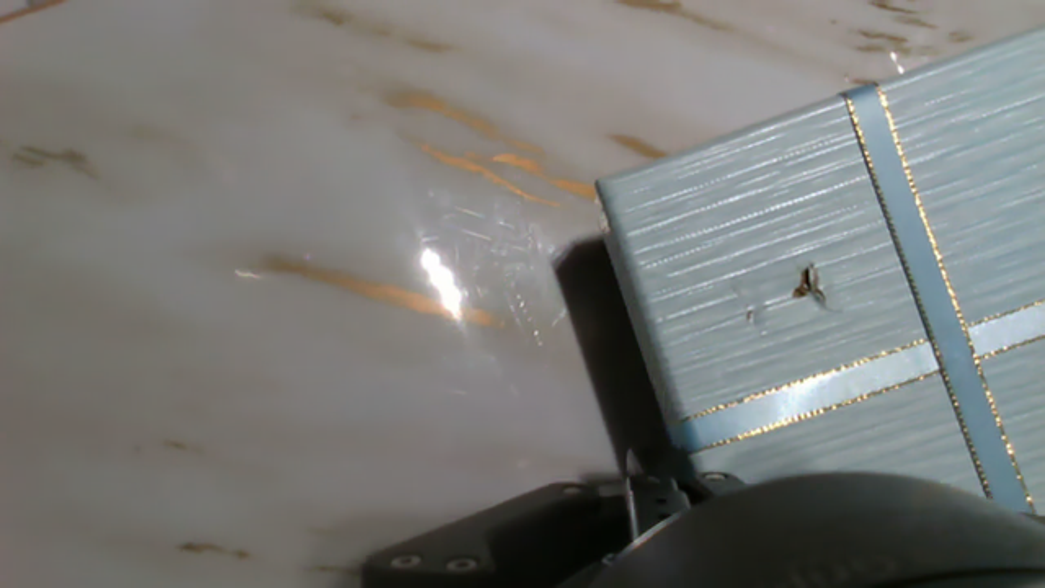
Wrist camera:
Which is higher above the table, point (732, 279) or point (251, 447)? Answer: point (732, 279)
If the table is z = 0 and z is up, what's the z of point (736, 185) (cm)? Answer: 7.9 cm
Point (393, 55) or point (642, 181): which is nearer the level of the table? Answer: point (393, 55)
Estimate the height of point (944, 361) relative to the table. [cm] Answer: 8.6 cm
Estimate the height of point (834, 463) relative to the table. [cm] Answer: 7.7 cm
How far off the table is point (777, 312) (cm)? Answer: 7.8 cm
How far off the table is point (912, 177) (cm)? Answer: 9.0 cm
